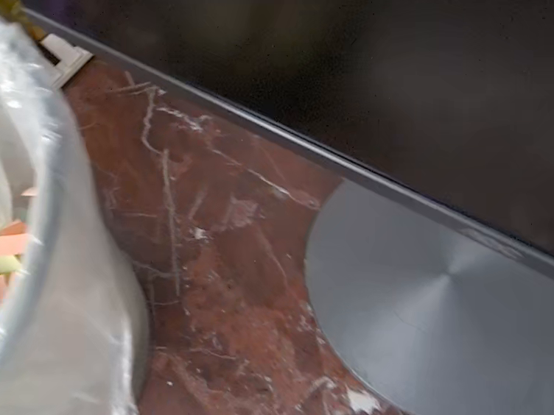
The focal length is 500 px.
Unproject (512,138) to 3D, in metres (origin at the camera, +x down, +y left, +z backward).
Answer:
(-0.022, -0.073, -0.199)

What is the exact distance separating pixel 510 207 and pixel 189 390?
0.269m

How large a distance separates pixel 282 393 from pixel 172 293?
11.4 cm

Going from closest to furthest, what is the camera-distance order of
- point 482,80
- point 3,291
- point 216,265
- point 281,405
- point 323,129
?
point 482,80
point 323,129
point 3,291
point 281,405
point 216,265

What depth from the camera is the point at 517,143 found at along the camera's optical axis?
0.199m

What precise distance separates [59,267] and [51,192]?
0.027 metres

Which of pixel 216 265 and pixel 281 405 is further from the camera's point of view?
pixel 216 265

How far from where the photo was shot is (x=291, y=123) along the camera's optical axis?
0.877ft

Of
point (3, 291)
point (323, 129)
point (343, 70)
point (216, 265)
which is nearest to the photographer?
point (343, 70)

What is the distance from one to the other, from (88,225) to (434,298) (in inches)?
11.78

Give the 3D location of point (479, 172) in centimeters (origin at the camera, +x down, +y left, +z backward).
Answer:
(-1.3, -7.2, -22.4)

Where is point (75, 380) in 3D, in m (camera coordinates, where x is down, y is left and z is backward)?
(0.066, 0.080, -0.188)

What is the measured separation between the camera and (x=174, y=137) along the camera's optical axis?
49.2 centimetres

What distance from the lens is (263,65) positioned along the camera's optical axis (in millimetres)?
234

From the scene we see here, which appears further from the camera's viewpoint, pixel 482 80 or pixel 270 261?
pixel 270 261

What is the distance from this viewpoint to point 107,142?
49.2 cm

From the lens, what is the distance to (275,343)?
41.9 centimetres

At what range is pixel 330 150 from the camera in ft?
0.890

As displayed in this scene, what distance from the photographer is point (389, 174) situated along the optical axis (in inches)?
10.29

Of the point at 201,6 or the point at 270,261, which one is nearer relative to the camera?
the point at 201,6

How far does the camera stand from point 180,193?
468mm

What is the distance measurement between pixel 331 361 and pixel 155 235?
17.4 centimetres
